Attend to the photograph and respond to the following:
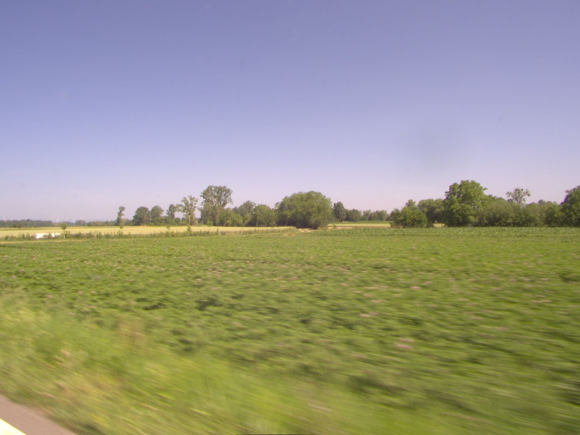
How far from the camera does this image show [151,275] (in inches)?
424

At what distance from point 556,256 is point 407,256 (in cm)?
850

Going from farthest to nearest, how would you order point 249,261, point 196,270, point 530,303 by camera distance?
point 249,261, point 196,270, point 530,303

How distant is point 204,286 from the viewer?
983 cm

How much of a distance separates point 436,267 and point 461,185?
235 feet

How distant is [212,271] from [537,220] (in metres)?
80.1

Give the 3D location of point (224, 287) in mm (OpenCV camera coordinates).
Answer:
(-1790, 1838, 9582)

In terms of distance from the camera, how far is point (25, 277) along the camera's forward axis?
10.7 meters

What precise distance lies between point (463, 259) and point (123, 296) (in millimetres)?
16274

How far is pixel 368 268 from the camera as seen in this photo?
14405mm

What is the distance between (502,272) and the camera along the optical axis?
13.7 metres

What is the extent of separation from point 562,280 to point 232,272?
10741mm

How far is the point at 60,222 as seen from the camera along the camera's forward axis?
56978mm

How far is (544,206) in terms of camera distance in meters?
73.9

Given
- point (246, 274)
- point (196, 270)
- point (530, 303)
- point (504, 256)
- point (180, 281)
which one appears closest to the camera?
point (530, 303)

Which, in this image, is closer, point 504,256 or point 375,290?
point 375,290

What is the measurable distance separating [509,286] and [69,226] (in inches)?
2519

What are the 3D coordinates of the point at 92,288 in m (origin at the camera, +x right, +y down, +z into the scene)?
(-5.05, 1.74, 8.86)

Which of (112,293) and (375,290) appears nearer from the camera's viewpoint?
(112,293)

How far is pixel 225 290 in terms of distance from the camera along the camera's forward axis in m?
8.52

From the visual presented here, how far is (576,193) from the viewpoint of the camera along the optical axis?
7326 cm

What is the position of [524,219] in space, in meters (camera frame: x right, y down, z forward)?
(47.36, 0.33, 74.27)
